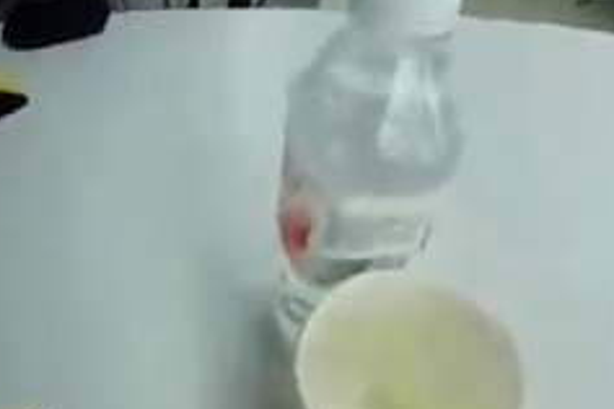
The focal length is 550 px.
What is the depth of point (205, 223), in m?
0.30
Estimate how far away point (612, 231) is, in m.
0.35
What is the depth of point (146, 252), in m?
0.28
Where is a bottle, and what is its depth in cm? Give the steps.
Position in the image: (374, 130)
Opposite edges: (285, 136), (460, 153)
Apparent span = sqrt((460 - 285)^2 + (153 - 136)^2) = 176 px
True span ≈ 5.7 cm
Distance = focal length * true span / apparent span = 550 * 5.7 / 176 = 17.8 cm
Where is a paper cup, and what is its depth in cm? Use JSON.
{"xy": [408, 371], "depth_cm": 19.7}
